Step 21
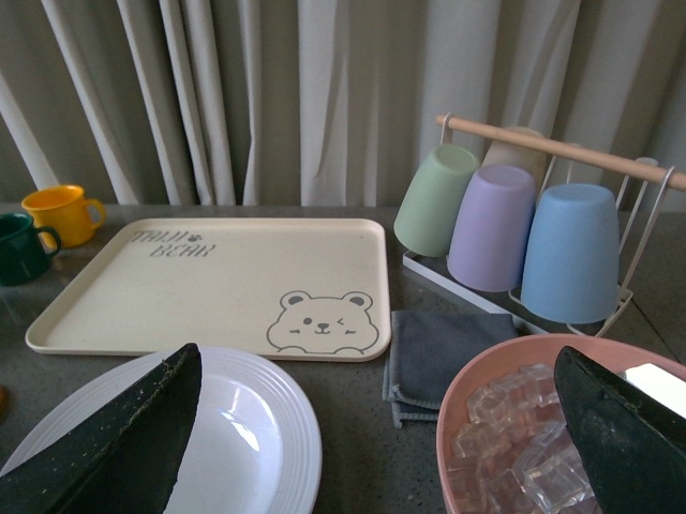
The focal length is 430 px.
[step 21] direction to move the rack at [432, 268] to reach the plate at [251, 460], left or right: left
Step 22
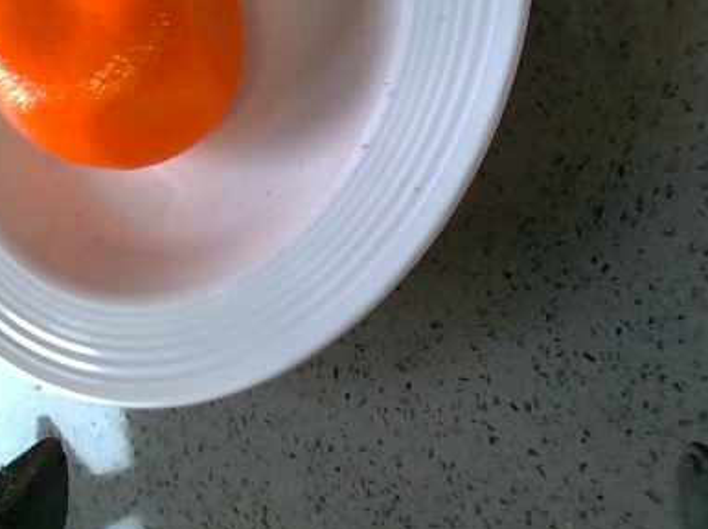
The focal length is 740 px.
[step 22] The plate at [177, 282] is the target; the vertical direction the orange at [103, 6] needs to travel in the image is down.
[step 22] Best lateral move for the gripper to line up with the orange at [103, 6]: left.
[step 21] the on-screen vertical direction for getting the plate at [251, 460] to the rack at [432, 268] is up
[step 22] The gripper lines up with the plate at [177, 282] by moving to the left.
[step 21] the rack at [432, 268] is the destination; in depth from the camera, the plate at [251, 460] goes farther
